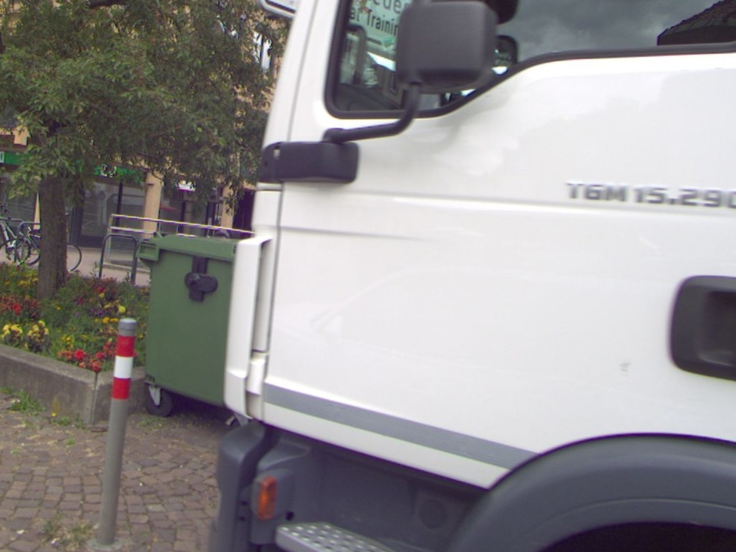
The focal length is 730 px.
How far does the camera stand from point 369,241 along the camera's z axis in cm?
180

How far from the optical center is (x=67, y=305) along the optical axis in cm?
751

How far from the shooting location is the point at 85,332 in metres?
6.59

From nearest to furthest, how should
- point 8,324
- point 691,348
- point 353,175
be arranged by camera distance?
point 691,348 → point 353,175 → point 8,324

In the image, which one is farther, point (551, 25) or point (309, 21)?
point (309, 21)

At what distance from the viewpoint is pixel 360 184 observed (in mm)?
1650

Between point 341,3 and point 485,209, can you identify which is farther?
point 341,3

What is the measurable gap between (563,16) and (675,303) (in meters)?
0.61

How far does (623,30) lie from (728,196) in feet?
1.25

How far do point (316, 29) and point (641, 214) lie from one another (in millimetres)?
899

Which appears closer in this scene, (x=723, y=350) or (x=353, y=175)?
(x=723, y=350)

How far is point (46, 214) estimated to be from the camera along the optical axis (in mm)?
8064

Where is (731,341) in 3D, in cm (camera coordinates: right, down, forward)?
(64, 11, 141)

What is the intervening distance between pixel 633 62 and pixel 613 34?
122 mm

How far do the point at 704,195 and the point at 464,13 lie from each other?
561 mm

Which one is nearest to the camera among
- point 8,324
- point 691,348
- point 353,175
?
point 691,348

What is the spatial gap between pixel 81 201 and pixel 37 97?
6.47m

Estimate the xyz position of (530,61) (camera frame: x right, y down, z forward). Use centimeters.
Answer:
(32, -42, 150)

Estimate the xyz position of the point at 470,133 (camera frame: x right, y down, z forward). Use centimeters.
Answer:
(21, -30, 160)

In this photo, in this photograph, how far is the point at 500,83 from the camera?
1.65 metres

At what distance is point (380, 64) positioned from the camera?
1.82 m

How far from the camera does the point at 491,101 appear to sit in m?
1.62

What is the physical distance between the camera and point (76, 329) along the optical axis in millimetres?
6593
